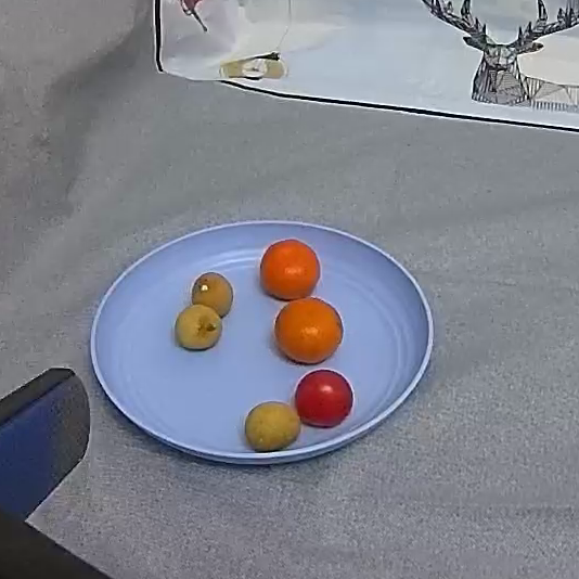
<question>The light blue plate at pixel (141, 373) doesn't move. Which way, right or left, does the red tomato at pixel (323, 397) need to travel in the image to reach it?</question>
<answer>left</answer>
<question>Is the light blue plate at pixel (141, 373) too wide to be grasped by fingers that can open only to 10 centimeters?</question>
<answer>yes</answer>
